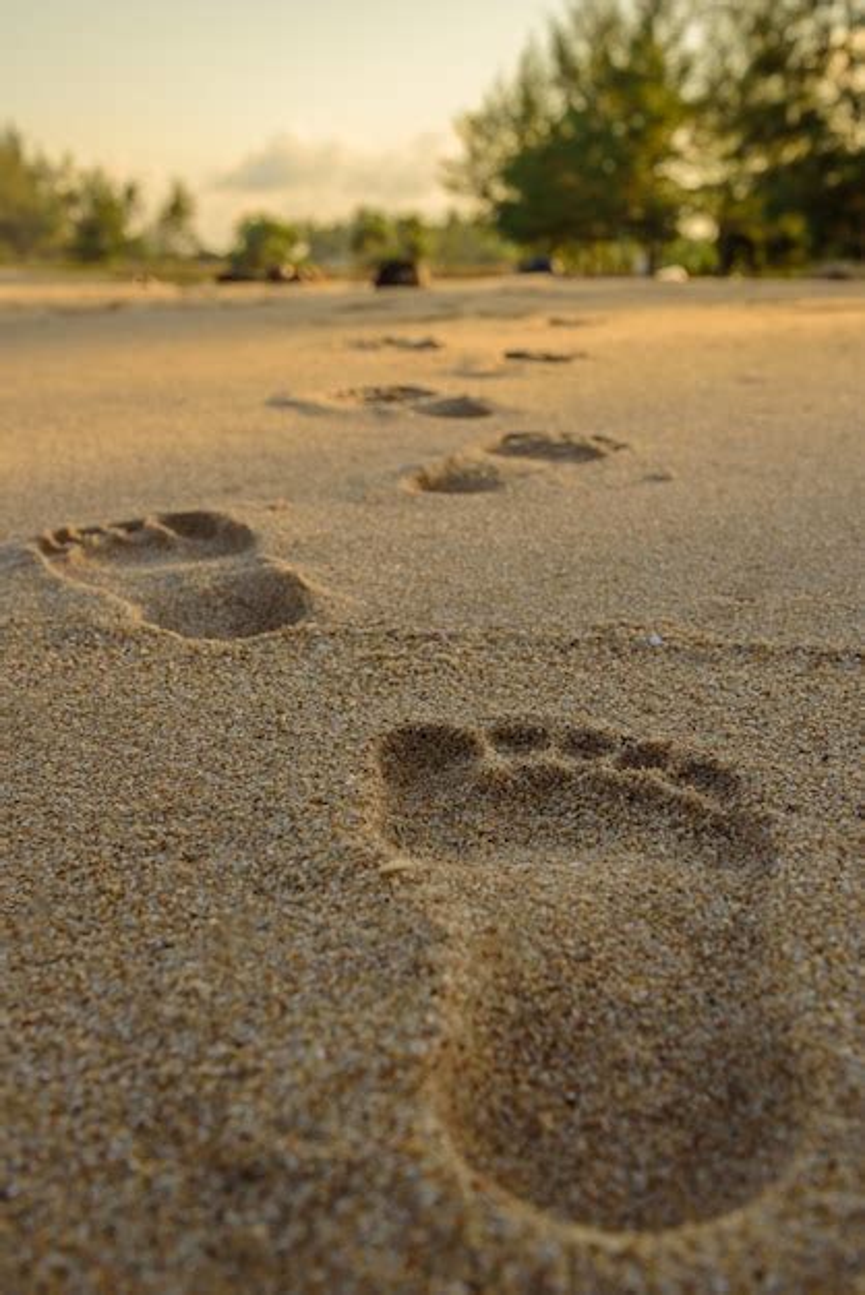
depth of the footprint in sand near (597, 967) - 41.2 cm
the spot at pixel (512, 857) distance to camera - 44.0 cm
straight-line distance the footprint in sand near (597, 967) to the spot at pixel (46, 896) - 13.6 cm
